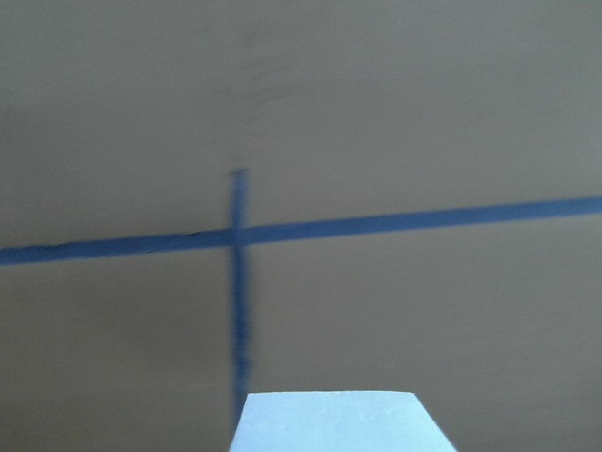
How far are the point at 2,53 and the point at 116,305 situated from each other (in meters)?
0.157

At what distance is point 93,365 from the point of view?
0.250 metres

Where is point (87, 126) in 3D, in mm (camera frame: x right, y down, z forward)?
(-122, -57, 252)

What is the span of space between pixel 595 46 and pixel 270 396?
27.6 cm

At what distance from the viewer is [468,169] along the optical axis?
0.263 meters

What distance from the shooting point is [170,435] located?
0.824 ft

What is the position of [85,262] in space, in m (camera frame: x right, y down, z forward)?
(-0.122, 0.021, 0.251)

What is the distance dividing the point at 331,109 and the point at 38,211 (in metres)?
0.177

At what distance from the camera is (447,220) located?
263 millimetres

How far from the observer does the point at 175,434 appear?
0.251 meters

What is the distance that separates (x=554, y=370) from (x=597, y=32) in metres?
0.206

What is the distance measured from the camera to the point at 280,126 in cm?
25.7

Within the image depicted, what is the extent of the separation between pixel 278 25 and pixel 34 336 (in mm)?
225

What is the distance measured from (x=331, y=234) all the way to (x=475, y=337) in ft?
0.348

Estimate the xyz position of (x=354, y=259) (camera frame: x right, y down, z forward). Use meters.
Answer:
(0.031, 0.020, 0.259)

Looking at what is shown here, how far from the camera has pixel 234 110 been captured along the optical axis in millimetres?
256

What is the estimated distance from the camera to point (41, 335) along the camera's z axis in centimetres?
24.9

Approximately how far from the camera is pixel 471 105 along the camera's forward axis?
263 millimetres
